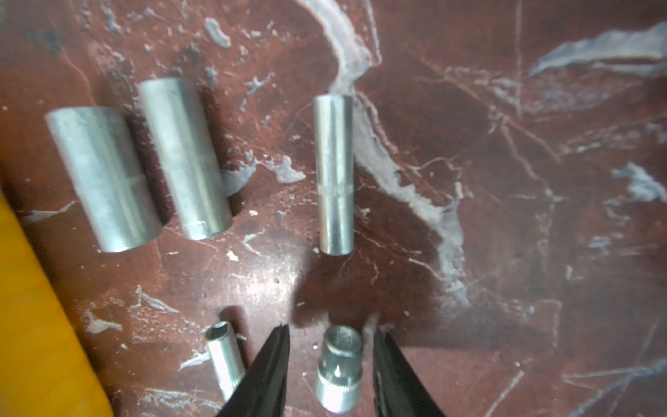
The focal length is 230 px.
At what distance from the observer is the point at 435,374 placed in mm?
99

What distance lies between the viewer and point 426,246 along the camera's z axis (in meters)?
0.084

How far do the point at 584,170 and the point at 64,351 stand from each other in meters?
0.237

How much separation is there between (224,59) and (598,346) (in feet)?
0.526

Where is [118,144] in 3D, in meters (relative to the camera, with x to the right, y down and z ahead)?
(-0.074, -0.020, 0.082)

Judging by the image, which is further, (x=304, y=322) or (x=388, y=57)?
(x=304, y=322)

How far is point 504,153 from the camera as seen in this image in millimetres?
72

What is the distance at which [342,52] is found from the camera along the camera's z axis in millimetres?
72

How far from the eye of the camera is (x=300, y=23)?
0.235 feet

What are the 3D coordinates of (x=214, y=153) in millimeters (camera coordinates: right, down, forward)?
(-40, -17, 82)

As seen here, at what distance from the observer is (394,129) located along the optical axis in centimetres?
7.5

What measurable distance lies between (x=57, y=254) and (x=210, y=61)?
0.415ft

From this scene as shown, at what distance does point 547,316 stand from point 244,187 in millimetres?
119

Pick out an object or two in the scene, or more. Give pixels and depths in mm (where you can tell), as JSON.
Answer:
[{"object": "box", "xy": [33, 325]}, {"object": "short socket", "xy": [338, 365], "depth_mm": 90}]

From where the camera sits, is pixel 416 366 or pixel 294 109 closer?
pixel 294 109

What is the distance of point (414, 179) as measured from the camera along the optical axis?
0.258 ft

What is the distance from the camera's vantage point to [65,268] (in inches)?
4.78
